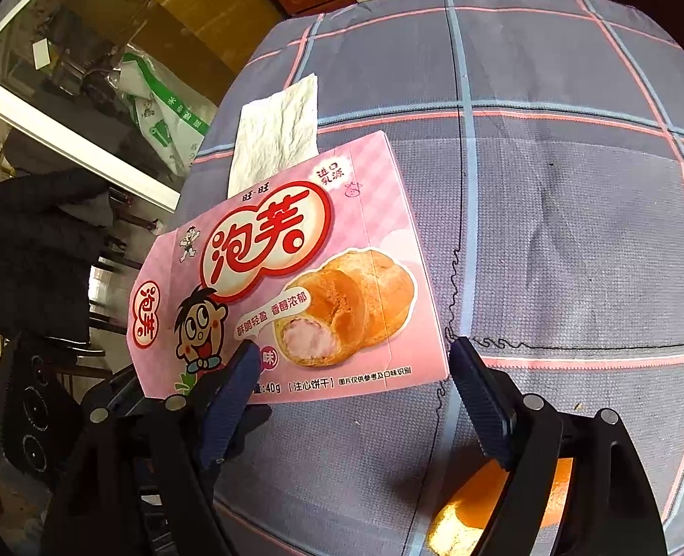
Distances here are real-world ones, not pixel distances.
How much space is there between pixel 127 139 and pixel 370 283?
1170mm

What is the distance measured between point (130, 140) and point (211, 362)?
3.725 feet

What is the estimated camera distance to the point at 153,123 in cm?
68.9

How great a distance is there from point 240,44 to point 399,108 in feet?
2.812

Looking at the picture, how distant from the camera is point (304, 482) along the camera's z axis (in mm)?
141

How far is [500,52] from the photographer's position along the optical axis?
0.147 m

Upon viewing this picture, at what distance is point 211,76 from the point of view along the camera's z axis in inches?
25.23

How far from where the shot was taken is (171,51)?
0.496m

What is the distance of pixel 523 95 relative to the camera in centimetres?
13.6

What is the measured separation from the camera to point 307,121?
20.0 cm

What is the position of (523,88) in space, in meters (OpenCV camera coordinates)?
(0.118, -0.124, 0.136)

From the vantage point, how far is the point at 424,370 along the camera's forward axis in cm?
9.8

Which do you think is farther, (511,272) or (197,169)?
(197,169)

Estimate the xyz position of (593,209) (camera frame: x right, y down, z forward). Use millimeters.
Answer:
(129, -34, 108)

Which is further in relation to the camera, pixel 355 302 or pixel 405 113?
pixel 405 113

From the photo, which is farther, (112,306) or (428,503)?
(112,306)

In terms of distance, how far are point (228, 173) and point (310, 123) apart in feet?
0.272
